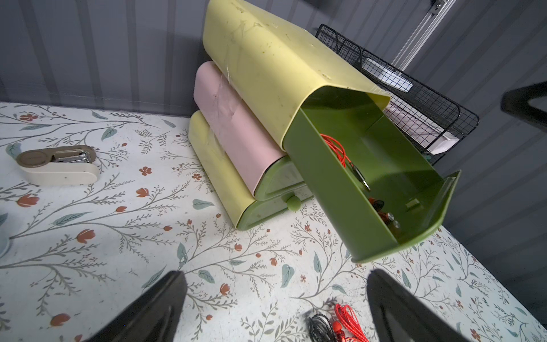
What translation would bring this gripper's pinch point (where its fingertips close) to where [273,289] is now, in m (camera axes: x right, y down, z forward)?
(-0.001, 0.097, 0.159)

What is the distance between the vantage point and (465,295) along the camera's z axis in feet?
1.29

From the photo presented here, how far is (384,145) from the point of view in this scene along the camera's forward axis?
0.933 ft

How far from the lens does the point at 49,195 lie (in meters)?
0.22

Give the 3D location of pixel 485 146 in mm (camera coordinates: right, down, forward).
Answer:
(591, -62, 533)

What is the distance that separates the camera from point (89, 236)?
0.21 m

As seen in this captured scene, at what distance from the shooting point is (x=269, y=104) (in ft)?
0.60

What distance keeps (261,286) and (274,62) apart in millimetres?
247

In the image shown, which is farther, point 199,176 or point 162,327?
point 199,176

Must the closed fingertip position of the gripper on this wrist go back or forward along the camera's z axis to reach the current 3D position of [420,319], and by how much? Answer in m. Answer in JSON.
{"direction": "back", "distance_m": 0.033}

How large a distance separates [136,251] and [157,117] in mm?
260

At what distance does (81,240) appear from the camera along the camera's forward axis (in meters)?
0.21

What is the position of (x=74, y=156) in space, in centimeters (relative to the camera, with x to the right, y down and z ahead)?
(-25.5, -1.7, 24.6)

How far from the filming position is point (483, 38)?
1.724 ft

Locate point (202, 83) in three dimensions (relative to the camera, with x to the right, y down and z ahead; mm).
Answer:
(-102, -116, 274)

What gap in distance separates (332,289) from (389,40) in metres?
0.69

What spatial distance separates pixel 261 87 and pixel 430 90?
0.70 meters

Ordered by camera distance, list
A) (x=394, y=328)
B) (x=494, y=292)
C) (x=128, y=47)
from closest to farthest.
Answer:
(x=394, y=328) < (x=128, y=47) < (x=494, y=292)

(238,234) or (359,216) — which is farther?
(238,234)

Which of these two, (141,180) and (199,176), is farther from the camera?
(199,176)

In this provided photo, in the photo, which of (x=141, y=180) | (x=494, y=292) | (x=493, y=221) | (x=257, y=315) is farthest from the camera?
(x=493, y=221)

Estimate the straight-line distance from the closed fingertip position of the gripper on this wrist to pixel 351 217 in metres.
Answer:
0.07

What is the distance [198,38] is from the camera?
36.6 centimetres

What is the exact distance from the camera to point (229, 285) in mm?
236

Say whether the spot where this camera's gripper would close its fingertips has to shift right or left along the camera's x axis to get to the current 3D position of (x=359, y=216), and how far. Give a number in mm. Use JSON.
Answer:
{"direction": "right", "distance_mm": 61}

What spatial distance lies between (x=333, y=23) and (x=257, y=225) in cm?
48.5

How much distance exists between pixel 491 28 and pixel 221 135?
2.518 feet
